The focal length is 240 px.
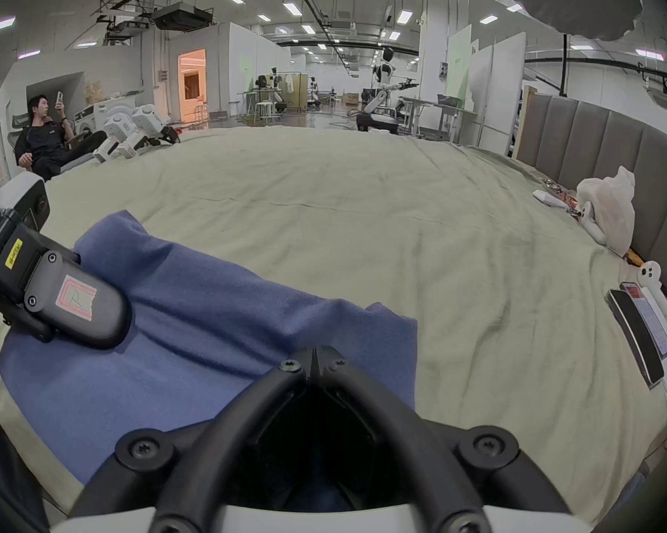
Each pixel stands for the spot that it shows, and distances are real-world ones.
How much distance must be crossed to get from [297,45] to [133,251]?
25.423ft

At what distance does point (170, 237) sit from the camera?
224 millimetres

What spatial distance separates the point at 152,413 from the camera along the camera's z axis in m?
0.096

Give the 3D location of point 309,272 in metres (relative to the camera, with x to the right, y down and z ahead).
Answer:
(-0.021, 0.005, 0.205)

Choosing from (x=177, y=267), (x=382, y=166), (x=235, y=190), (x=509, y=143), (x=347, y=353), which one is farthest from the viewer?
(x=509, y=143)

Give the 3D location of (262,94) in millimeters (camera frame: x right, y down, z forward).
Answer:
(-1740, -4268, 4826)

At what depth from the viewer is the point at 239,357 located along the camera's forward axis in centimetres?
13.5

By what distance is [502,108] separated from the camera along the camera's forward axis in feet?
6.325

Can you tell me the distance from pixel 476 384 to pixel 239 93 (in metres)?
7.402

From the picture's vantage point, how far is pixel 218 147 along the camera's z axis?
0.576 m

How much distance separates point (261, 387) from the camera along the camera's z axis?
7.0 cm

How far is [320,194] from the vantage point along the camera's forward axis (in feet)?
1.087

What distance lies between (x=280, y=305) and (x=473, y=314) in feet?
0.503

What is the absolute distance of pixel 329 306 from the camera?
145 millimetres

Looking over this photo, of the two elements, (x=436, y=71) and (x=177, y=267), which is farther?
(x=436, y=71)

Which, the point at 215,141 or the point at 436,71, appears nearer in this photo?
the point at 215,141

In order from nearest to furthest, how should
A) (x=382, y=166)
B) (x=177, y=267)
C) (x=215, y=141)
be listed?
(x=177, y=267)
(x=382, y=166)
(x=215, y=141)

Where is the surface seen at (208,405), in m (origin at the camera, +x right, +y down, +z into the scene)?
(-0.068, 0.081, 0.111)

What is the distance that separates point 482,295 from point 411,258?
7.8cm

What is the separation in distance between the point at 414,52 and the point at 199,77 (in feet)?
20.446

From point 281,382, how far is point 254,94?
687.4 cm

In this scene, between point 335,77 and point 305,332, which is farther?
point 335,77

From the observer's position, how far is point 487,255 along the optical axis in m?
0.245
